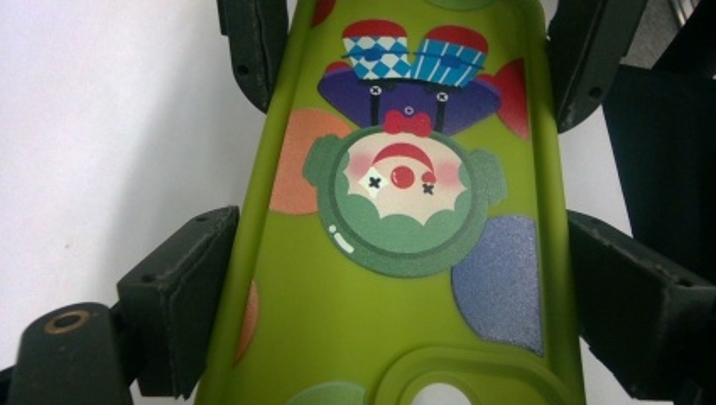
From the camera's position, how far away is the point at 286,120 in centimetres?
8.6

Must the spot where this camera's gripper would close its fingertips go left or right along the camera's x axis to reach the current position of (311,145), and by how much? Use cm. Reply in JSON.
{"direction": "left", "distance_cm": 2.0}

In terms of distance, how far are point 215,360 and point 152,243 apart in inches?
4.58

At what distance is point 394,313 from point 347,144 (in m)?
0.038

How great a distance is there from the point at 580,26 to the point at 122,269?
0.603 ft

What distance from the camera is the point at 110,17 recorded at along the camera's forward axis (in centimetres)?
21.0

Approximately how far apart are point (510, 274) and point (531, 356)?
0.015 metres

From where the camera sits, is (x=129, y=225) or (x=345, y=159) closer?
(x=345, y=159)

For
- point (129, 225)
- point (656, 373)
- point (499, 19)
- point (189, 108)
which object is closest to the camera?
point (656, 373)

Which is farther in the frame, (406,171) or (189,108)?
(189,108)

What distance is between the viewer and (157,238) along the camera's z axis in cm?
16.3

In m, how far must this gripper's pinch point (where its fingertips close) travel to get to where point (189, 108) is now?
0.135

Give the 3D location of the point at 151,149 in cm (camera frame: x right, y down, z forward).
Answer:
(-10.2, -2.6, 17.9)

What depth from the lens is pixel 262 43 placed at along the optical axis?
90 mm

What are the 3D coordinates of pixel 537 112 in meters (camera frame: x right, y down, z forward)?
(0.042, -0.021, 0.085)

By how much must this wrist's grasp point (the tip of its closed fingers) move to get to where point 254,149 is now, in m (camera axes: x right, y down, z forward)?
(-0.061, -0.034, 0.068)

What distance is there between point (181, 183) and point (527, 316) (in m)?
0.159

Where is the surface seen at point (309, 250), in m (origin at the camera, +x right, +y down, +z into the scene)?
(-0.010, 0.010, 0.075)

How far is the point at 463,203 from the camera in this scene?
0.078 m

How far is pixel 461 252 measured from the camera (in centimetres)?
7.4

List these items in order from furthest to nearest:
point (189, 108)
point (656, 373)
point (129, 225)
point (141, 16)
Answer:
point (141, 16), point (189, 108), point (129, 225), point (656, 373)

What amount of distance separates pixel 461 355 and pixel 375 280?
0.067 ft

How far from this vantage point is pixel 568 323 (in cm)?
6.7

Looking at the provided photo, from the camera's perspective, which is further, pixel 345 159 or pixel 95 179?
pixel 95 179

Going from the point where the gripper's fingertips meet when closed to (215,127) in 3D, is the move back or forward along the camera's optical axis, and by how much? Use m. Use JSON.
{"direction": "forward", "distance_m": 0.072}

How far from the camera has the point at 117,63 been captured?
0.649 feet

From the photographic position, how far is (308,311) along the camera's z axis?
70 mm
